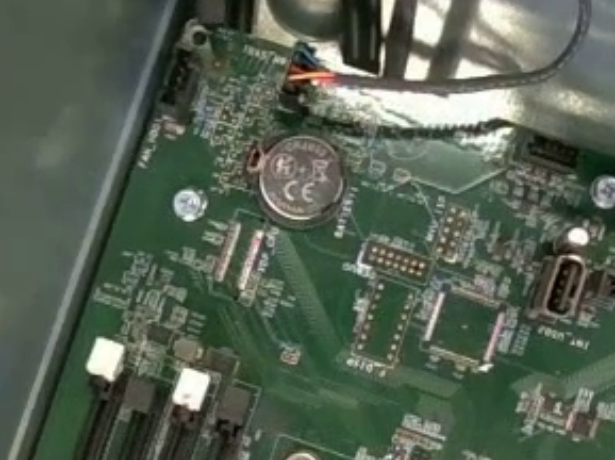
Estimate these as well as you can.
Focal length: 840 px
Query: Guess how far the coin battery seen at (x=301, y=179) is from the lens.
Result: 19.8 cm
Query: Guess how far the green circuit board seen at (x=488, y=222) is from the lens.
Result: 20.3 cm
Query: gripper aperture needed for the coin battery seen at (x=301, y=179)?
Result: 2.1 cm
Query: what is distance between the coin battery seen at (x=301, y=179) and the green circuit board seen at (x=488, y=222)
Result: 4.6 cm
